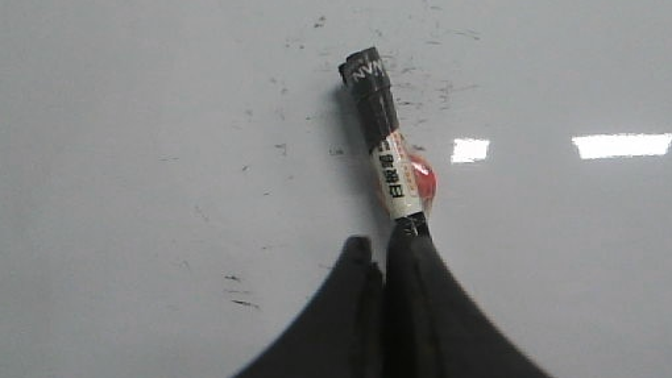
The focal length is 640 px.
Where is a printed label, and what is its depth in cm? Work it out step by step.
Pixel: (392, 161)
Endpoints: (385, 139), (407, 215)
Size in the image = √((407 − 385)² + (215 − 139)²) = 79 px
Physical size ≈ 3.6 cm
Distance from the camera = focal length × physical size / size in the image = 640 × 3.6 / 79 = 29.2 cm
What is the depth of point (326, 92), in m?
0.328
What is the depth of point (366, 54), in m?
0.302
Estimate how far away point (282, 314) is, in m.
0.316
